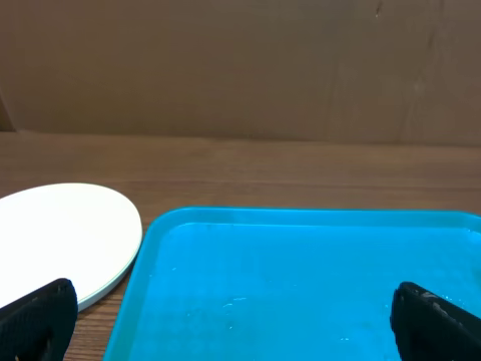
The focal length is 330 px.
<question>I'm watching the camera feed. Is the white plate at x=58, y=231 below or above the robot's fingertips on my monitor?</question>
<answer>In the photo, the white plate at x=58, y=231 is above the robot's fingertips.</answer>
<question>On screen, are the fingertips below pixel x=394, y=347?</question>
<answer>No.</answer>
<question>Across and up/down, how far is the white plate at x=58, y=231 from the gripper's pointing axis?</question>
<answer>The gripper should go 19.5 cm left and 13.5 cm down.</answer>
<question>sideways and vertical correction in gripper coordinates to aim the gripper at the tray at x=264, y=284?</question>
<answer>In the gripper's frame, pointing the fingers straight at the tray at x=264, y=284 calls for a shift of 2.7 cm right and 14.9 cm down.</answer>
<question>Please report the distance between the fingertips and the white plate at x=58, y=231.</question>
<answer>It measures 32.7 cm.</answer>
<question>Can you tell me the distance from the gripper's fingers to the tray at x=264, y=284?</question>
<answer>roughly 22.1 cm</answer>
